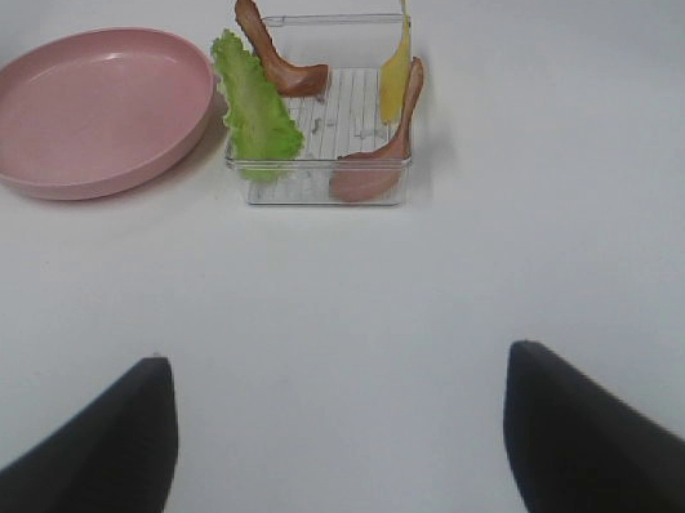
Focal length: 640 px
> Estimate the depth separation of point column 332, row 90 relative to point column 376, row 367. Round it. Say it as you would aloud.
Seventeen centimetres.
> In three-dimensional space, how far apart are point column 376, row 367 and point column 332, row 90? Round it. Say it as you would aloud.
Twenty-seven centimetres.
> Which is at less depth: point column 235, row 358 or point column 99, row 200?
Point column 235, row 358.
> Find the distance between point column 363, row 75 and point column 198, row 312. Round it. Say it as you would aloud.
Twenty-seven centimetres.
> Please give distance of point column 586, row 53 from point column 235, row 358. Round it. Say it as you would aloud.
Forty-one centimetres.
